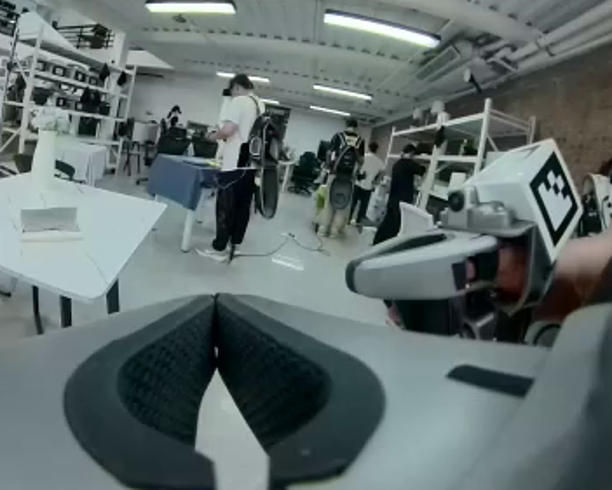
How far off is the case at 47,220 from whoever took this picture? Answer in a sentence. It's roughly 0.51 metres from the lens.
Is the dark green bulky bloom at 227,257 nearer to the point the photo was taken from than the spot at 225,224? I don't see a dark green bulky bloom.
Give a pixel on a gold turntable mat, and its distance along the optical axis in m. I'd need a view that shows the gold turntable mat, and this one doesn't.
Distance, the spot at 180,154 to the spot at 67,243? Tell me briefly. 3.59 metres or so.
